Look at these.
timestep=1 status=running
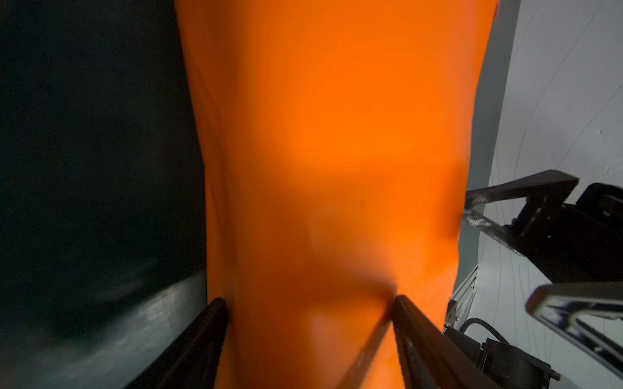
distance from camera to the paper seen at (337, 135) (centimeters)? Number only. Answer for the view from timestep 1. 6.2
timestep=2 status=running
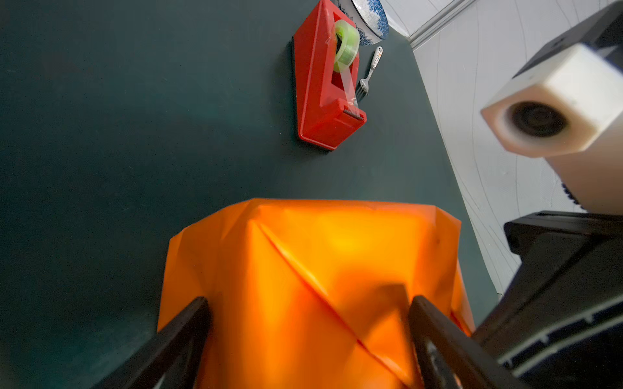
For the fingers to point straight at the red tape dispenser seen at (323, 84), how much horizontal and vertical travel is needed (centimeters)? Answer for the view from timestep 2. right: 2.0 / up: 7.5
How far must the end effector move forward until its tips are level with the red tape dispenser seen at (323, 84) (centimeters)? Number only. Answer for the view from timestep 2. 20.1
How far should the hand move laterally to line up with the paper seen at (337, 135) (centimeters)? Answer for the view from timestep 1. right: 0.9
